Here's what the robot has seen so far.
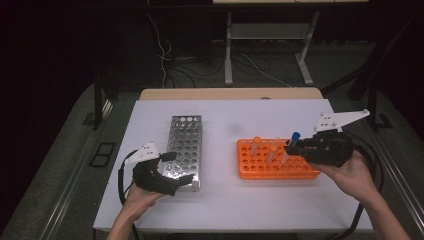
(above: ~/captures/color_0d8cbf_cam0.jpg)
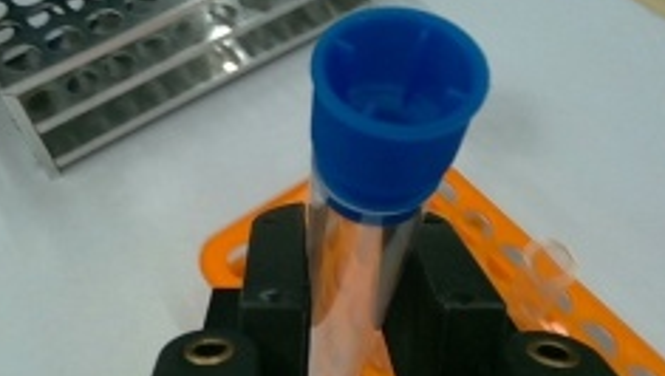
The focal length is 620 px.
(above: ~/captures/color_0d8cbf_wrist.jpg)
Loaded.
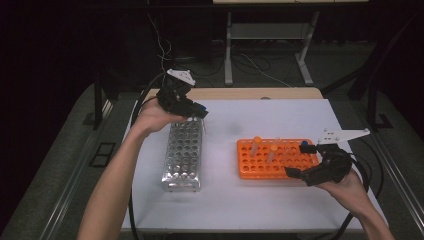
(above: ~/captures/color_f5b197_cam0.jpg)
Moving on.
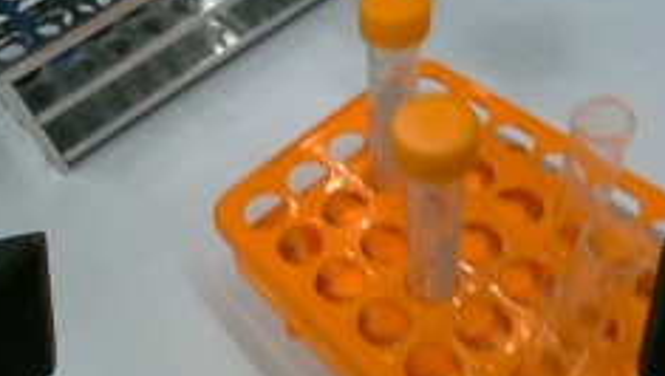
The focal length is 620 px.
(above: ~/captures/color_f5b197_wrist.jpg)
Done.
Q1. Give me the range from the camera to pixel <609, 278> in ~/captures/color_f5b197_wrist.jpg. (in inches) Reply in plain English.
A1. I'd say 5.5 in.

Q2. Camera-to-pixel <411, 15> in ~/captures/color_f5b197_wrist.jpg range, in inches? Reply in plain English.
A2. Roughly 6.9 in.

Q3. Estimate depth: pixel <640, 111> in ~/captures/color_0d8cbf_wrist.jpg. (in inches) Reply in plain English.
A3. Close to 15.3 in.

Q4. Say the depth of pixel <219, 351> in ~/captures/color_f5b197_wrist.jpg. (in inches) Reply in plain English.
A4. 10.2 in from the camera.

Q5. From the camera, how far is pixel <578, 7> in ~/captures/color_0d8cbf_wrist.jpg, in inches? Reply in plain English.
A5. Roughly 17.6 in.

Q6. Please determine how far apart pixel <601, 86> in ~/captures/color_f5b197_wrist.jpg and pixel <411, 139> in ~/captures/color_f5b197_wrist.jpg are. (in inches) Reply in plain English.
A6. Straight line: 8.7 in.

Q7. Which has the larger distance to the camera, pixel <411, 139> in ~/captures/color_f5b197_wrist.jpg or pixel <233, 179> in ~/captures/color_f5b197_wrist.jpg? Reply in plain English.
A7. Pixel <233, 179> in ~/captures/color_f5b197_wrist.jpg.

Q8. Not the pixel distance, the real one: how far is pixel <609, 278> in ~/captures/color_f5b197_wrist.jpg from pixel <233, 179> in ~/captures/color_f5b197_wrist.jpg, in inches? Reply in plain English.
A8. ~8.4 in

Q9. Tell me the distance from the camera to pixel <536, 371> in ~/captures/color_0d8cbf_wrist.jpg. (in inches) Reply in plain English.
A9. It's 2.5 in away.

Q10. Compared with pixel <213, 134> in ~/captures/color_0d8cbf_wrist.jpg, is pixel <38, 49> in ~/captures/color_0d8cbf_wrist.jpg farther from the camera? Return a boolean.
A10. False

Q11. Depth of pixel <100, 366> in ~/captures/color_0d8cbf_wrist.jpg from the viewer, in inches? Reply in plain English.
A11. Roughly 11.2 in.

